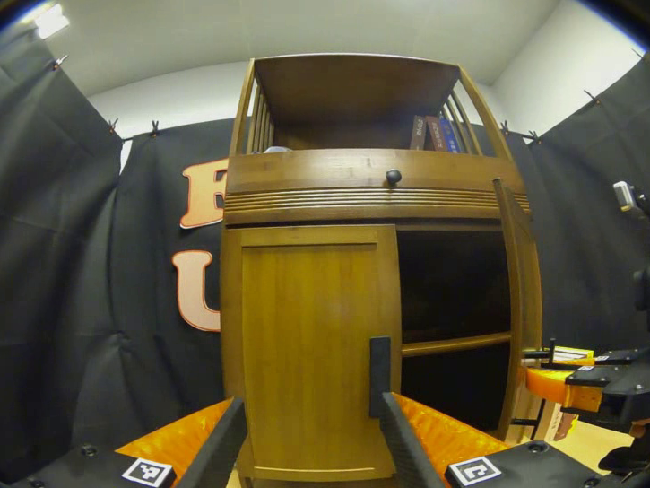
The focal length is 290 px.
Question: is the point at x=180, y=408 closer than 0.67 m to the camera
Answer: No.

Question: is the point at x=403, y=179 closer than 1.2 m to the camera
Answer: Yes.

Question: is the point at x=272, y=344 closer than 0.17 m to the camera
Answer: No.

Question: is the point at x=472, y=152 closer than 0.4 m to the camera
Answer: No.

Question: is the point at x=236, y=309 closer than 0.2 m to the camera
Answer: No.

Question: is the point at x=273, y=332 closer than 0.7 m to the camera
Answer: Yes.

